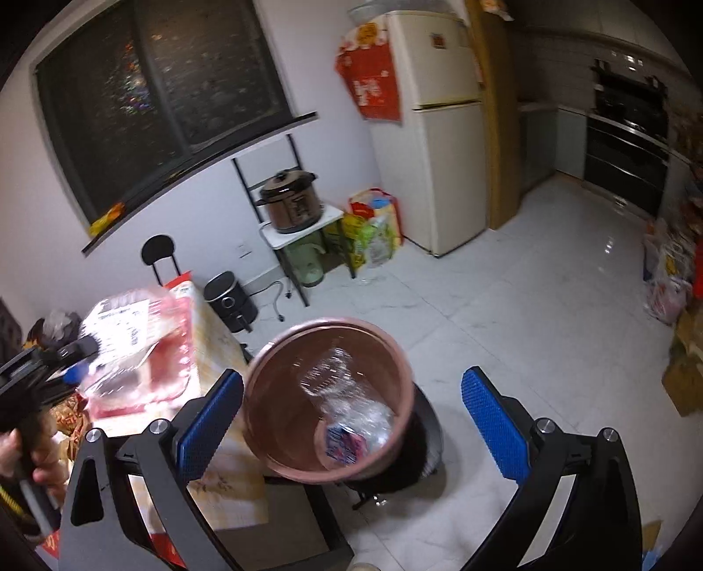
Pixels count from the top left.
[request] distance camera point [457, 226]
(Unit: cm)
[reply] The depth is 144.5cm.
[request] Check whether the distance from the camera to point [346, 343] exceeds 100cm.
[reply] No.
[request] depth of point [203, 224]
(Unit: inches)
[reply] Roughly 52.5in from the viewpoint.
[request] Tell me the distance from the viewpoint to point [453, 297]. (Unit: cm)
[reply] Approximately 129.9cm.
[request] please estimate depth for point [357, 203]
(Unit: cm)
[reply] It's about 163.9cm away.
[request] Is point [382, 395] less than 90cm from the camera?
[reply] Yes.
